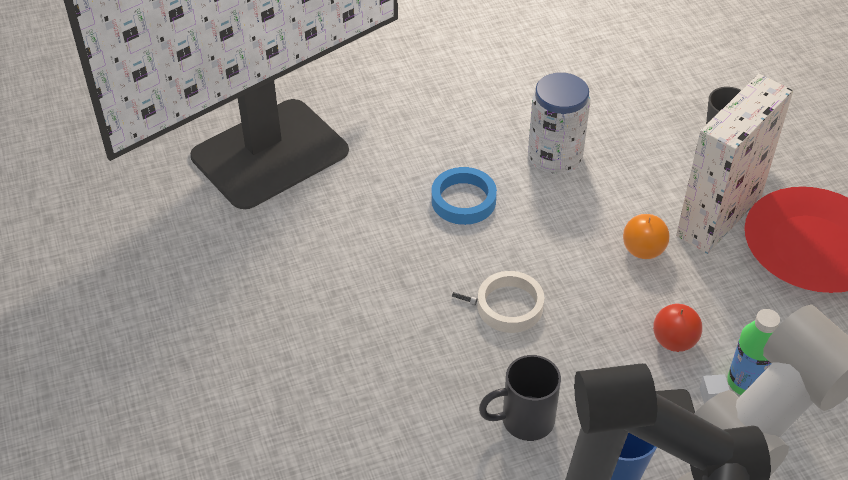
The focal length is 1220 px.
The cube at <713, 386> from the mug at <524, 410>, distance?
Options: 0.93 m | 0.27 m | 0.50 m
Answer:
0.27 m
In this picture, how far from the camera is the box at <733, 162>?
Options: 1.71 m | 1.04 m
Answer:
1.71 m
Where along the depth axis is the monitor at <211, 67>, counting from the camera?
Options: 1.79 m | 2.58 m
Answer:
1.79 m
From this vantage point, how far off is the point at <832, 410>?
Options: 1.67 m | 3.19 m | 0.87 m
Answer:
1.67 m
